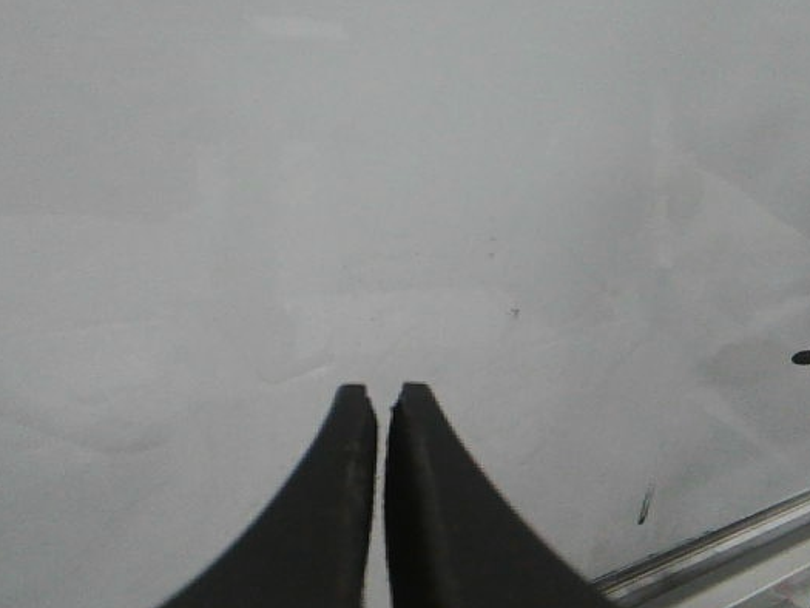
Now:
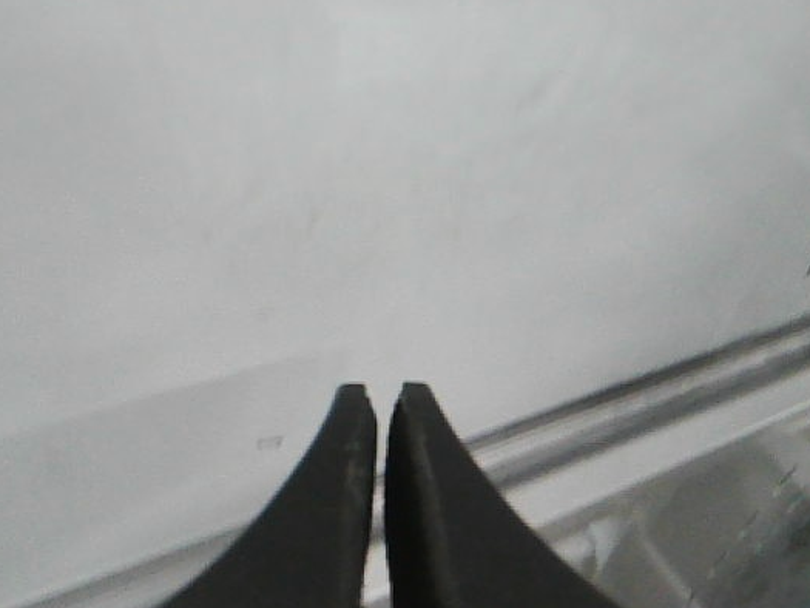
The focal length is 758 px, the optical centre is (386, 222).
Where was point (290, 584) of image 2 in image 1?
on the gripper
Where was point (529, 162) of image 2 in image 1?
hidden
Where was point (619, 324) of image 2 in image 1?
hidden
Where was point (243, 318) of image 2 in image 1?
hidden
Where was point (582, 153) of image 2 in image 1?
hidden
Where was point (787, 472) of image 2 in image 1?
out of view
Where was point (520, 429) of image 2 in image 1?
out of view
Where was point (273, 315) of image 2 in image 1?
hidden
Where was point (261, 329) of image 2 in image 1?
hidden
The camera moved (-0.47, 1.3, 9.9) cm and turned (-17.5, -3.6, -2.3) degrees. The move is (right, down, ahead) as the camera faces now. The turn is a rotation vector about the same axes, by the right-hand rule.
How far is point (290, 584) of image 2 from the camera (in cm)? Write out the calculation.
In image 1: it moves with the camera, so can't triangulate
Depth by eye ≈ 6.5 cm
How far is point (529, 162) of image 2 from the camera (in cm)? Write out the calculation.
In image 1: hidden, so can't triangulate
Depth by eye ≈ 13.7 cm
